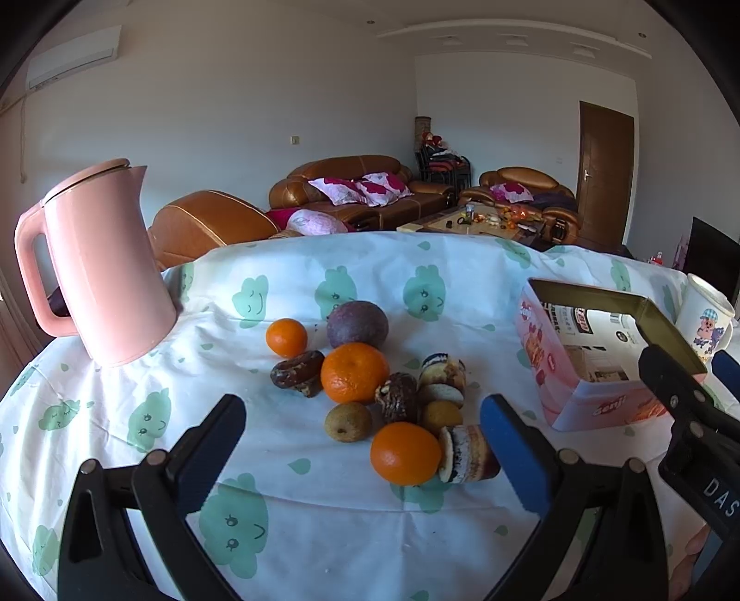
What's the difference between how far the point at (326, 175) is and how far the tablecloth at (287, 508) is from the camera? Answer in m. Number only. 2.359
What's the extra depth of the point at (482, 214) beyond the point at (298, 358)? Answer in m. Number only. 1.710
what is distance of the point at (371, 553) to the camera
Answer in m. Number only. 0.107
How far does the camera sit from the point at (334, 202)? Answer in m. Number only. 2.195
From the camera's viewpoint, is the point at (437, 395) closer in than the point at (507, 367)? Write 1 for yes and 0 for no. 1
